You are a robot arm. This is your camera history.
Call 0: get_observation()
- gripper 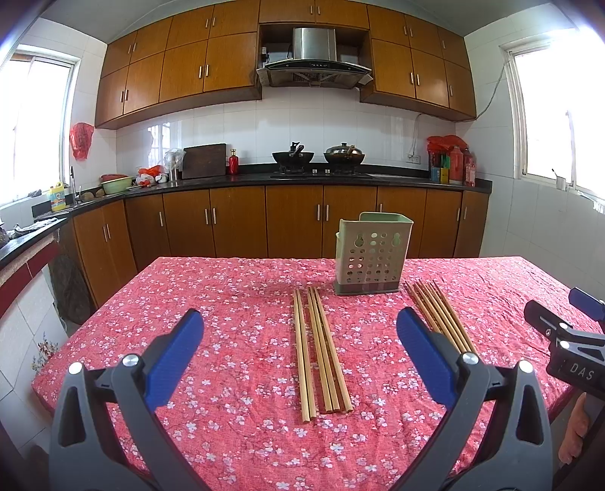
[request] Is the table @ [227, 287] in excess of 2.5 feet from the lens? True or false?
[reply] False
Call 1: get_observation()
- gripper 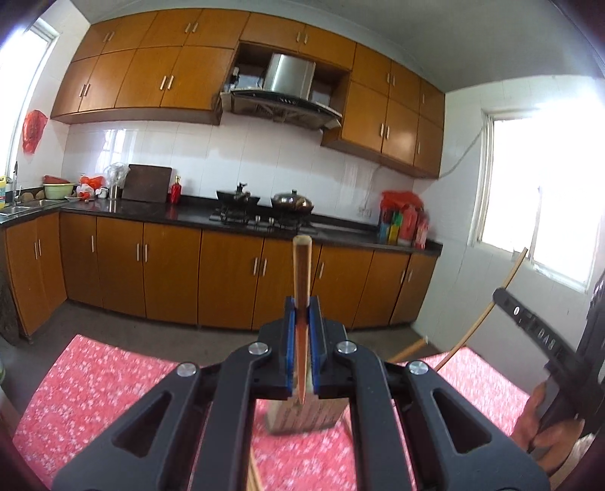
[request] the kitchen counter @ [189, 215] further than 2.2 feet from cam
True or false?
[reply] True
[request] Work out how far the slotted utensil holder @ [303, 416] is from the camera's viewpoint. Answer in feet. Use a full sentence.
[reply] Seen from the camera, the slotted utensil holder @ [303, 416] lies at a depth of 1.0 feet.
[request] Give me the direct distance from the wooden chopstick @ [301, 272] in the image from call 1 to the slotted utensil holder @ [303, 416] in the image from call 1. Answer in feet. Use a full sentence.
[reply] Measured point to point, the wooden chopstick @ [301, 272] in the image from call 1 and the slotted utensil holder @ [303, 416] in the image from call 1 are 1.1 feet apart.
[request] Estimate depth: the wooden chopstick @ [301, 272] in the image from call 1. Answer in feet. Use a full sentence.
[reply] Measured from the camera, the wooden chopstick @ [301, 272] in the image from call 1 is 0.3 feet away.
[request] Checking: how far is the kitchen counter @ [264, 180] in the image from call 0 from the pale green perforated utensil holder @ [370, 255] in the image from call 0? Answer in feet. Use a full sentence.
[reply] The distance of the kitchen counter @ [264, 180] in the image from call 0 from the pale green perforated utensil holder @ [370, 255] in the image from call 0 is about 3.9 feet.
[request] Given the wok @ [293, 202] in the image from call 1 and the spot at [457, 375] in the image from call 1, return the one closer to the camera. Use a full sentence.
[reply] Of the wok @ [293, 202] in the image from call 1 and the spot at [457, 375] in the image from call 1, the shallower in depth is the spot at [457, 375] in the image from call 1.
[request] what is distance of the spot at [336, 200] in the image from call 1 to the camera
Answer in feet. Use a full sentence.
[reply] The estimated depth of the spot at [336, 200] in the image from call 1 from the camera is 6.7 feet.
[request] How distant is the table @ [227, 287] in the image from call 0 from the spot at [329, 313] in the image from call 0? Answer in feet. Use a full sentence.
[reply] The actual distance between the spot at [329, 313] in the image from call 0 and the table @ [227, 287] in the image from call 0 is close to 0.7 feet.
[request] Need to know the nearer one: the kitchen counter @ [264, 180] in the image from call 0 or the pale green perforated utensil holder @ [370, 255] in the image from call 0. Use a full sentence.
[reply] When the kitchen counter @ [264, 180] in the image from call 0 and the pale green perforated utensil holder @ [370, 255] in the image from call 0 are compared by distance to the camera, the closer is the pale green perforated utensil holder.
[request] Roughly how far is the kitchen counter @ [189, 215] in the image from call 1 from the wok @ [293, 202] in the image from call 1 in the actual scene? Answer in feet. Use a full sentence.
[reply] The distance separating the kitchen counter @ [189, 215] in the image from call 1 and the wok @ [293, 202] in the image from call 1 is roughly 2.3 feet.
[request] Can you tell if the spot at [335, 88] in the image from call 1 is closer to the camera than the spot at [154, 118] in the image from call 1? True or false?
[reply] False
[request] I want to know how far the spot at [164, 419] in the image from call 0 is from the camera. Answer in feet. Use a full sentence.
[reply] The spot at [164, 419] in the image from call 0 lies at roughly 0.5 feet from the camera.
